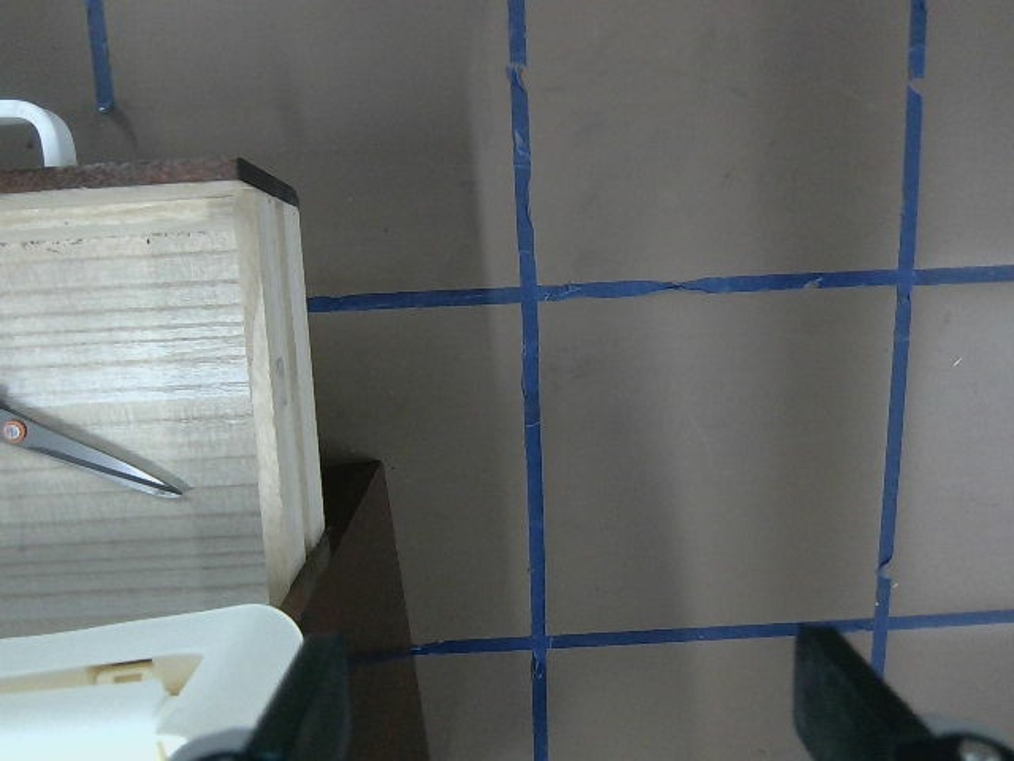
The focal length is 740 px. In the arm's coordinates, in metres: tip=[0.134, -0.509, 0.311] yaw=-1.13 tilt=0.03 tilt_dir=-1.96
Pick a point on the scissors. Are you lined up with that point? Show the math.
Scissors: pixel (26, 435)
Spot straight below the gripper: (519, 404)
Error right in the image: about -0.234 m
Error up in the image: about 0.014 m, after correcting for the viewing angle (in raw pixels, the point is below the landing spot)
Image right, in the arm's axes = (cos(yaw), sin(yaw)) = (cos(-1.13), sin(-1.13)) = (0.427, -0.904)
Image up, in the arm's axes = (-sin(yaw), cos(yaw)) = (0.904, 0.427)
Move = error right * image right + error up * image up = -0.234 * (0.427, -0.904) + 0.014 * (0.904, 0.427) = (-0.087, 0.218) m
Target = tip + move = (0.134, -0.509) + (-0.087, 0.218) = (0.047, -0.291) m
Distance to move = sqrt((-0.087)^2 + 0.218^2) = 0.235 m
Lined up (within 0.02 m)? 0.235 >= 0.02, so no
